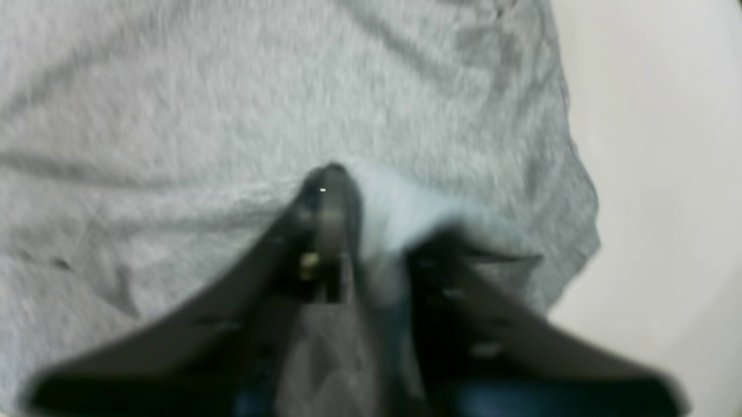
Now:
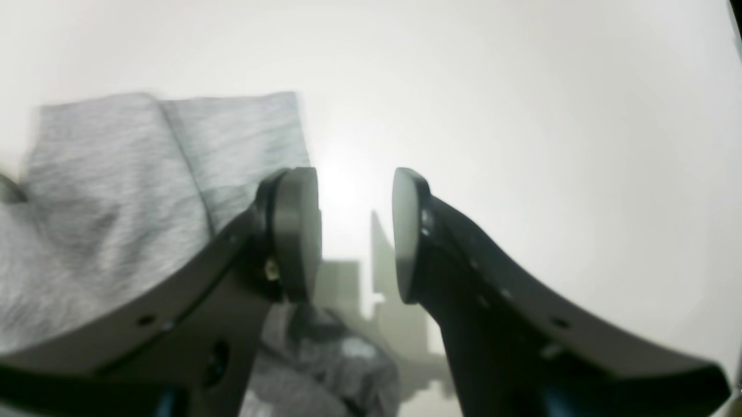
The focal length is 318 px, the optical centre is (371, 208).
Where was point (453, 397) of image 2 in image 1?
hidden
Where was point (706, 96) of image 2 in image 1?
out of view
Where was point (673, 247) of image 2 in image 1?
[726, 204]
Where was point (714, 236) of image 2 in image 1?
out of view
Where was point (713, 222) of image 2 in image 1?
out of view
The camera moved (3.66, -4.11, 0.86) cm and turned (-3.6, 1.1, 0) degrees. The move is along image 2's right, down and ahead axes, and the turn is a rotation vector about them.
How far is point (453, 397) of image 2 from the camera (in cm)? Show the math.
Match in image 1: hidden, so can't triangulate
Estimated depth ≈ 17.7 cm
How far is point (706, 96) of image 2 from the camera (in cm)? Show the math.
Match in image 1: out of view, so can't triangulate
Estimated depth ≈ 21.9 cm
